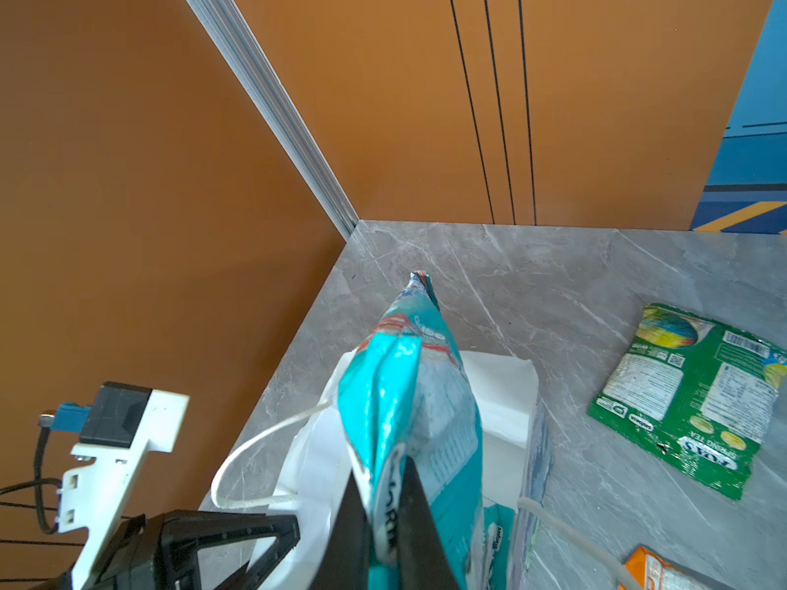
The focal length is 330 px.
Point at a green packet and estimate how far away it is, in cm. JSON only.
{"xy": [687, 396], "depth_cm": 34.8}
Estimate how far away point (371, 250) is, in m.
0.72
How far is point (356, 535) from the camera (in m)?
0.07
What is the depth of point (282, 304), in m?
0.68
